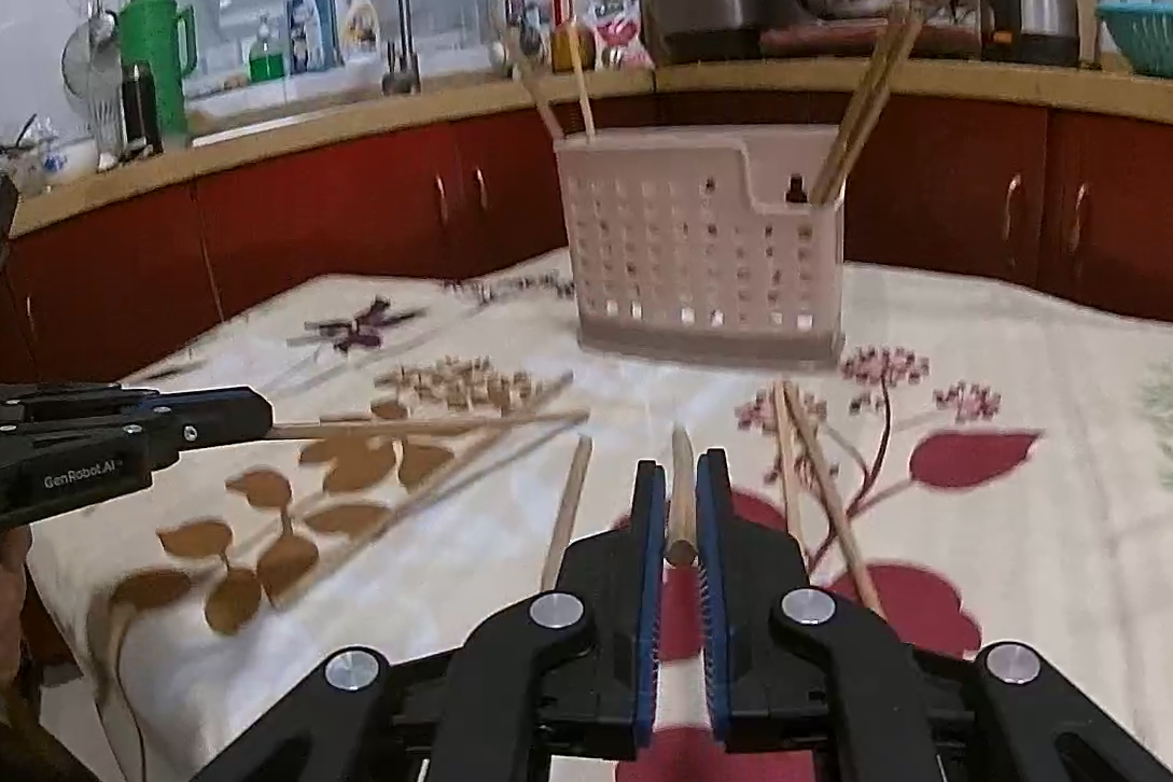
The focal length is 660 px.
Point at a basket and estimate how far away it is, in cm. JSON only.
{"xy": [693, 259], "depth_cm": 41.0}
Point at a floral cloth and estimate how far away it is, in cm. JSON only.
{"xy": [1165, 506], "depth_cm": 24.4}
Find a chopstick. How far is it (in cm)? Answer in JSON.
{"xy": [800, 419], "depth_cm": 35.9}
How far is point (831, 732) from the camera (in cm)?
6.1
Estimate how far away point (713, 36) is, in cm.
116.4
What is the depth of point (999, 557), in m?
0.240
